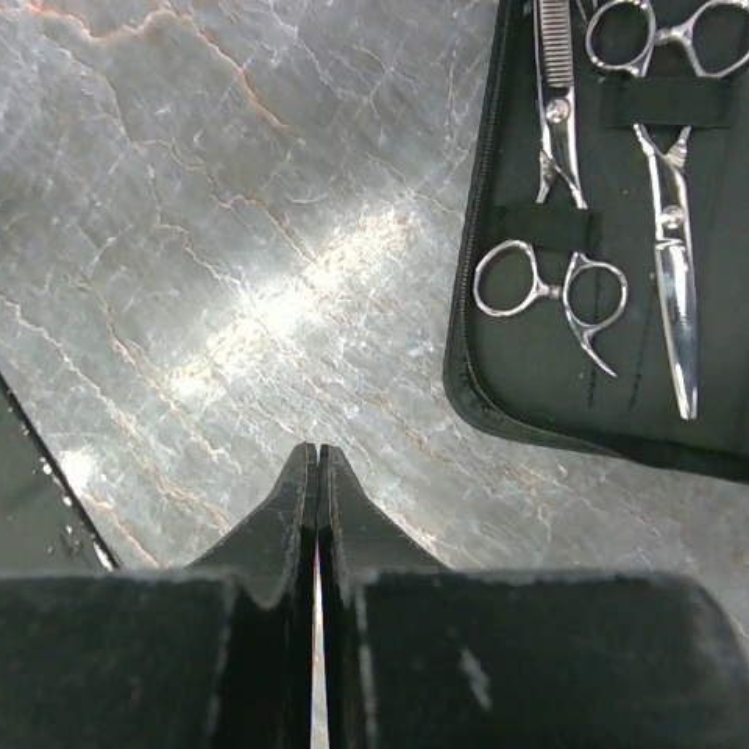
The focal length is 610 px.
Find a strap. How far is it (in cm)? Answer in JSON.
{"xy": [699, 102], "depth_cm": 21.2}
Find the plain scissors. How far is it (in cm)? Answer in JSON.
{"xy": [671, 214], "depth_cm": 22.2}
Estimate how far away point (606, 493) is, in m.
0.236
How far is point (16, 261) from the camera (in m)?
0.296
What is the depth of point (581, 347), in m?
0.234
